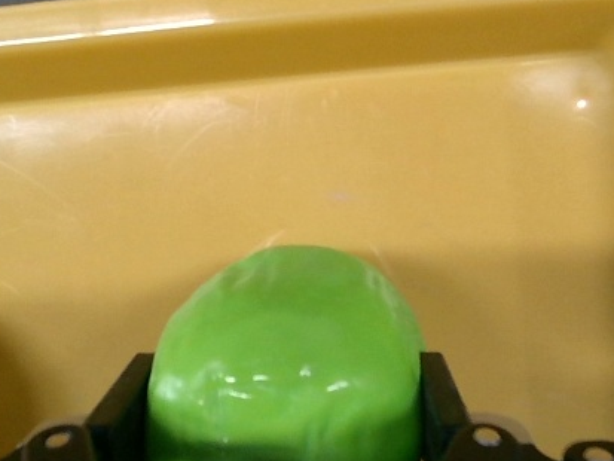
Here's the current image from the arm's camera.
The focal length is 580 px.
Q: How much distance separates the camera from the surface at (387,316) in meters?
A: 0.14
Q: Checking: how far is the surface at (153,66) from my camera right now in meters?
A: 0.18
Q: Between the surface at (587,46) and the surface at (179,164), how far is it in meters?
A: 0.14
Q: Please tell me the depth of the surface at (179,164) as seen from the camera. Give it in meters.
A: 0.20
